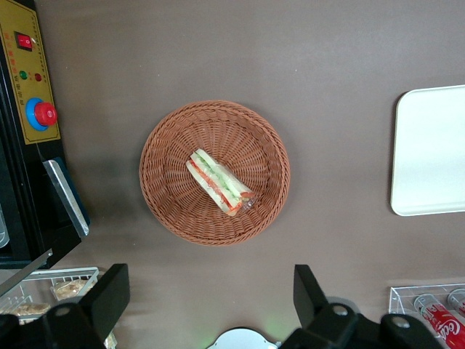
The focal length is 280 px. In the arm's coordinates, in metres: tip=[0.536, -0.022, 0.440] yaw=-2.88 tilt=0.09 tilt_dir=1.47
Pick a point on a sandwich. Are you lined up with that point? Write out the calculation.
Sandwich: at (220, 182)
Where the gripper would land: (233, 152)
Gap right in the picture ≈ -0.022 m
Gap up in the picture ≈ -0.041 m
Picture right, in the arm's axes = (cos(yaw), sin(yaw)) = (cos(-2.88), sin(-2.88)) = (-0.966, -0.259)
Picture up, in the arm's axes = (-sin(yaw), cos(yaw)) = (0.259, -0.966)
Move = gap right × picture right + gap up × picture up = -0.022 × (-0.966, -0.259) + (-0.041) × (0.259, -0.966) = (0.011, 0.045) m
Goal = tip + move = (0.536, -0.022) + (0.011, 0.045) = (0.547, 0.023) m
Distance to move = √(0.011² + 0.045²) = 0.046 m
Lined up (within 0.02 m)? 0.046 ≥ 0.02, so no
